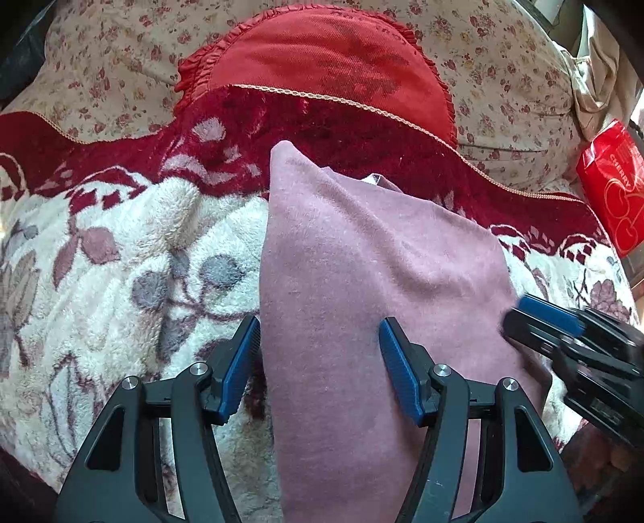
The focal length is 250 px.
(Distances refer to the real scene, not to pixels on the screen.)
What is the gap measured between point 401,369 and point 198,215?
0.153 metres

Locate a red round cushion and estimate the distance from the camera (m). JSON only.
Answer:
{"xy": [322, 64], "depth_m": 0.213}

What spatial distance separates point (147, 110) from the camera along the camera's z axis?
28.8 cm

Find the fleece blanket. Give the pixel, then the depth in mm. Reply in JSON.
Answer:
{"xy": [133, 258], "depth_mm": 114}

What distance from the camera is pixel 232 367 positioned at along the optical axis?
3.11 inches

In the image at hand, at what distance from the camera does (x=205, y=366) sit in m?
0.076

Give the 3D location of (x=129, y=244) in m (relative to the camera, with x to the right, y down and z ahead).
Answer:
(-0.115, -0.012, 0.118)

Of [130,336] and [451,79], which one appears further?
[451,79]

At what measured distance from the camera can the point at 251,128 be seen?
0.641 ft

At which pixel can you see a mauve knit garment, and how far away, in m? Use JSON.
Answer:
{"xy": [374, 282], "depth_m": 0.121}

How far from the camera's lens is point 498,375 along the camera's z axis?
0.373 feet

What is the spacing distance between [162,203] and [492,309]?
0.759 ft

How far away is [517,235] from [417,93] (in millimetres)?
259

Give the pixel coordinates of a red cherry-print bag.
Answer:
[616,189]

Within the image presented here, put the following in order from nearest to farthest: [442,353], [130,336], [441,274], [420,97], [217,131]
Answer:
[130,336] < [442,353] < [441,274] < [217,131] < [420,97]

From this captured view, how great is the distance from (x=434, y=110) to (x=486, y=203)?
166 mm

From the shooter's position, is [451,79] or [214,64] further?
[451,79]

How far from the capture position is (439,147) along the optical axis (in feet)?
0.825

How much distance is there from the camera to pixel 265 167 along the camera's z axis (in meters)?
0.198

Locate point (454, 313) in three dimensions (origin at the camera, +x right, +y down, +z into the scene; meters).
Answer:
(0.082, 0.030, 0.131)

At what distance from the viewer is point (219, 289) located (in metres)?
0.140
